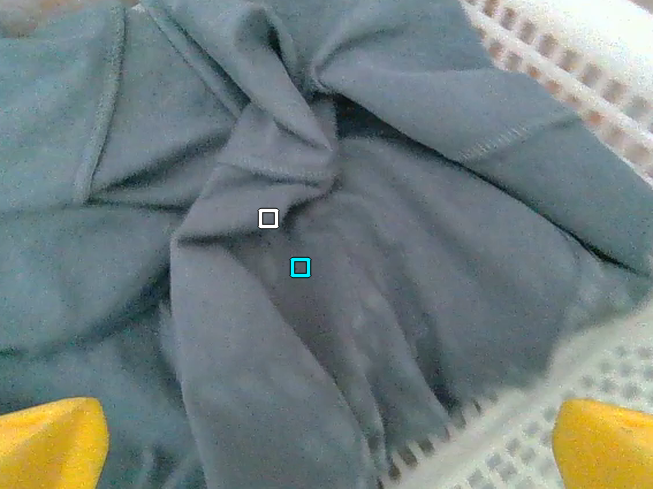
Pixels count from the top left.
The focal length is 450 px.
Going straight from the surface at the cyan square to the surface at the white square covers 30mm.
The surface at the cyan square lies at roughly 189mm from the camera.
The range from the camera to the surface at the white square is 169mm.
